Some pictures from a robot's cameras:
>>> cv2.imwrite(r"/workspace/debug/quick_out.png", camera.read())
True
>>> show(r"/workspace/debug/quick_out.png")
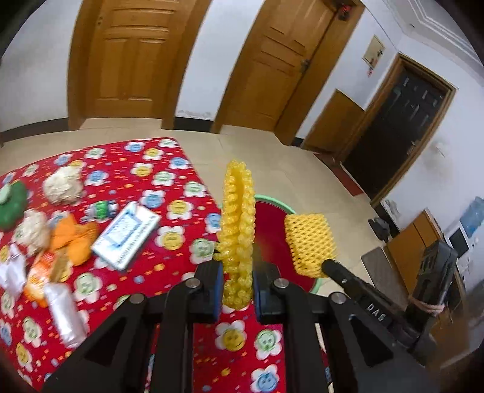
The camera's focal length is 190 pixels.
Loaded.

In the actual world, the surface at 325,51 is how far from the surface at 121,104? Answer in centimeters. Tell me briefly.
roughly 205.1 cm
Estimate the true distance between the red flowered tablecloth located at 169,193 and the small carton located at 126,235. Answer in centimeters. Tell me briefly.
Somewhere around 10.9 cm.
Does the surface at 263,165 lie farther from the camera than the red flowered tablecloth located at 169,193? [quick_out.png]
yes
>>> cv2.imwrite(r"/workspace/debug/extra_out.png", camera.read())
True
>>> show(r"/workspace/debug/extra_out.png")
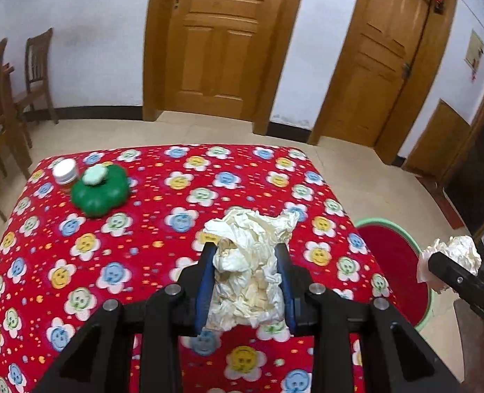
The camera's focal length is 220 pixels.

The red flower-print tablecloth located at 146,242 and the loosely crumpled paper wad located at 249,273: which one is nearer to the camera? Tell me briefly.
The loosely crumpled paper wad is closer.
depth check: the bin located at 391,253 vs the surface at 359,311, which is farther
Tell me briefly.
I'd go with the bin located at 391,253.
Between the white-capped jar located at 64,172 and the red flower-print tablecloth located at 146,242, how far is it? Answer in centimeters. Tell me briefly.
Around 16.8 cm, point to point.
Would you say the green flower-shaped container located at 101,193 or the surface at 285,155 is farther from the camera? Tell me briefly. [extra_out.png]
My answer is the surface at 285,155.
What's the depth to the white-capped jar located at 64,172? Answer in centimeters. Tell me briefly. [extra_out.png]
23.0 cm.
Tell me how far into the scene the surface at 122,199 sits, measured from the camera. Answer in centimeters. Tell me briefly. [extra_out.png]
The surface at 122,199 sits about 25.7 cm away.
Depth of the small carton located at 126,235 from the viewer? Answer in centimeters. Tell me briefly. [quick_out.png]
The small carton located at 126,235 sits about 18.7 cm away.
